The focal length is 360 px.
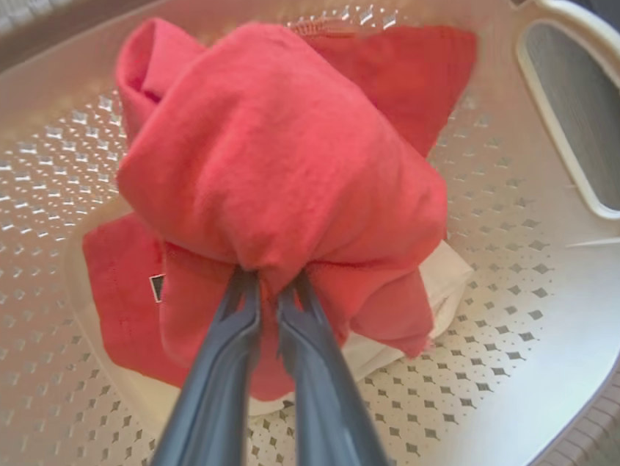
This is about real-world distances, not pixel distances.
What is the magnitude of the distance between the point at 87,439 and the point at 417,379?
20.2cm

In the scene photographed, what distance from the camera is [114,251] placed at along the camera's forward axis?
23.0cm

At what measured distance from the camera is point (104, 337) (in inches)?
9.14

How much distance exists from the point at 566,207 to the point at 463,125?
0.213 ft

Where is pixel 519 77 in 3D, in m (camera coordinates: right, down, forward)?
(0.094, -0.070, 0.166)

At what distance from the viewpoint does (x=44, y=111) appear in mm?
126

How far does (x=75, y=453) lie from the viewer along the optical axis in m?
0.188

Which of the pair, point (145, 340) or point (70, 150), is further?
point (145, 340)

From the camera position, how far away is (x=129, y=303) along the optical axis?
9.15 inches

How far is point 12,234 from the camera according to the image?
165 millimetres

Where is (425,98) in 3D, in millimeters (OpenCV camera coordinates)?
(59, -69, 189)

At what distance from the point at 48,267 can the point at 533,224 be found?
0.908 feet

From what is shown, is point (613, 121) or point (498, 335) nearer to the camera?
point (498, 335)

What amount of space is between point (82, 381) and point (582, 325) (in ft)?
0.923

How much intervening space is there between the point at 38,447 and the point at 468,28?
28.7 cm

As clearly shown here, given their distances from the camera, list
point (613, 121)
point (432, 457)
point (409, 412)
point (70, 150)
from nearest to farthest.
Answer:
point (70, 150)
point (432, 457)
point (409, 412)
point (613, 121)

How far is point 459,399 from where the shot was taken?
20.7 centimetres

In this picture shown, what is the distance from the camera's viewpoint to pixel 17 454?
152mm

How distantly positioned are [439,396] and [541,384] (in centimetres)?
5.3

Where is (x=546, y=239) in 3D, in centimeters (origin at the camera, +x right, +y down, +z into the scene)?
(12.0, 0.4, 19.2)

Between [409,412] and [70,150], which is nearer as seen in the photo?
[70,150]

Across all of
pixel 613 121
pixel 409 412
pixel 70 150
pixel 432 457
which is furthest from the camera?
pixel 613 121

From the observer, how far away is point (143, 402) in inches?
9.39
